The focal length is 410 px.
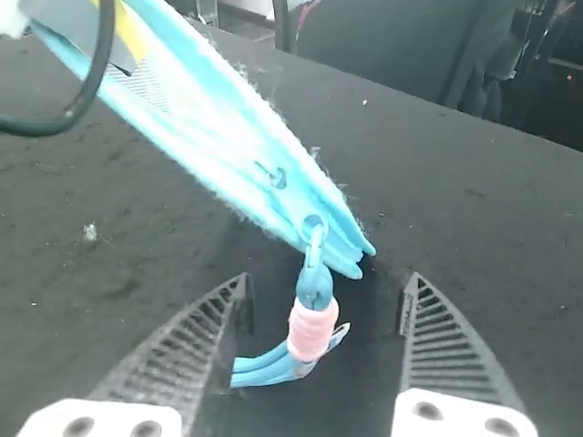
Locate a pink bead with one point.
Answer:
(314, 332)

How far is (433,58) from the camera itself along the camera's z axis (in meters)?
0.671

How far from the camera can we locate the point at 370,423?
21.0 centimetres

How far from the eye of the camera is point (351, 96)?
1.454 feet

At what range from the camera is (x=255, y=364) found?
20.6cm

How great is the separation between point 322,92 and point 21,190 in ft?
0.980

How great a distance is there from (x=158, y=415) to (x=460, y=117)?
16.43 inches

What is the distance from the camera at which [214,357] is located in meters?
0.095

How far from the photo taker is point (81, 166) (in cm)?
34.7

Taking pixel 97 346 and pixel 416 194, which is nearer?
pixel 97 346

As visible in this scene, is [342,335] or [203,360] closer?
[203,360]

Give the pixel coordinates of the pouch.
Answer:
(205, 119)

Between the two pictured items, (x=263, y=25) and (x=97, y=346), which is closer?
(x=97, y=346)

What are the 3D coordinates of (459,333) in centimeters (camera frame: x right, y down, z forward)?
(4.1, 2.8, 9.7)

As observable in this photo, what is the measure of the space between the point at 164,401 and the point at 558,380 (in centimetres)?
23.5

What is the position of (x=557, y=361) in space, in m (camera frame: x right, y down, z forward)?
(0.156, 0.085, 0.236)

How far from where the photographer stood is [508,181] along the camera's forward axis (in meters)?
0.349

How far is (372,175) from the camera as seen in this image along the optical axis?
35.1cm

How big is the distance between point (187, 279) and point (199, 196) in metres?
0.079
